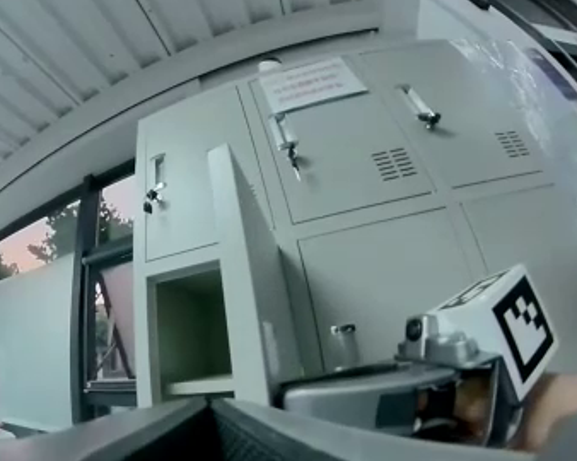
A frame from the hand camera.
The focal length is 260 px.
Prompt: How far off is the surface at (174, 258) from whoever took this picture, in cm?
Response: 44 cm.

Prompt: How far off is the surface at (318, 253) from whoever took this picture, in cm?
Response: 42 cm.

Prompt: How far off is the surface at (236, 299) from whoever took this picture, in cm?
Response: 16 cm.

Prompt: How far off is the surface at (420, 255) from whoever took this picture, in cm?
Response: 41 cm.

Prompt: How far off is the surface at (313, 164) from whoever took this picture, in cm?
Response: 50 cm.

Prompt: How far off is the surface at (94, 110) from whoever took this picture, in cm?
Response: 134 cm.

